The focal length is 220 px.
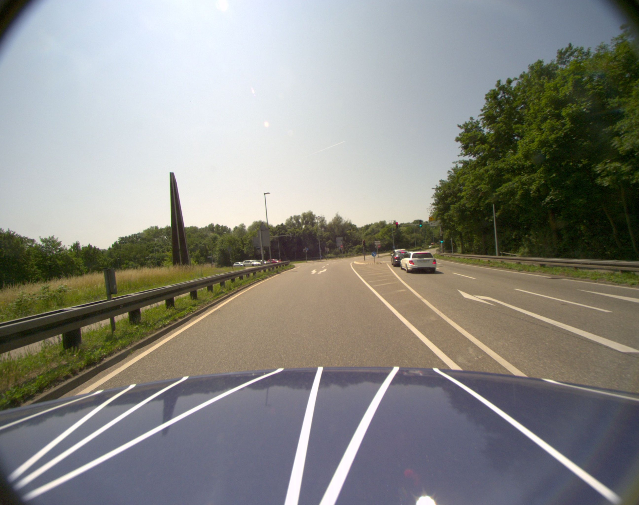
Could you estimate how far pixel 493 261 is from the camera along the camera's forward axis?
1717 cm

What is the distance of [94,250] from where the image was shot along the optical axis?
221 feet

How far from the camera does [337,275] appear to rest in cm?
1658

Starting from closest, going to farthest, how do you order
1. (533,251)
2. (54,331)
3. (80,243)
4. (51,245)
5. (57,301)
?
(54,331) → (57,301) → (533,251) → (51,245) → (80,243)

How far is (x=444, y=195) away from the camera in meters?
27.9

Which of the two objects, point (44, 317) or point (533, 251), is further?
point (533, 251)

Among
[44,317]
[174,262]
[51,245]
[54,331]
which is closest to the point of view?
[54,331]

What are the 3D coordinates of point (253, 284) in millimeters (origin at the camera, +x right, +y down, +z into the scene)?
(-3740, 1631, 12549)

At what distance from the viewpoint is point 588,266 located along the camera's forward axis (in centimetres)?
947

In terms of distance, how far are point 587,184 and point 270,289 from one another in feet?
52.7

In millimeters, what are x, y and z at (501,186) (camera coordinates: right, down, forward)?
(12005, -4532, 14879)

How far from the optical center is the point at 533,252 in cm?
1893

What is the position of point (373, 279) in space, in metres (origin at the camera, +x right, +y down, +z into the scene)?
(3.08, 1.42, 13.07)

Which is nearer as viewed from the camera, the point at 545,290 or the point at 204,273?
the point at 545,290

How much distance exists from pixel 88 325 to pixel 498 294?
10.8 metres

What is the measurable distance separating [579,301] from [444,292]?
11.3 feet

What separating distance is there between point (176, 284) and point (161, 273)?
290 centimetres

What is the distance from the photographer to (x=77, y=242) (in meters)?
74.7

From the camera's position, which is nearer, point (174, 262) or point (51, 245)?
point (174, 262)

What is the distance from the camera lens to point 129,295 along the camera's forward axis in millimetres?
10799

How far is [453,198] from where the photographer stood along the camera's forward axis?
26.2 metres

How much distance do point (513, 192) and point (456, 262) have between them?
10418 millimetres

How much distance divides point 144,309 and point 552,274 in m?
16.0
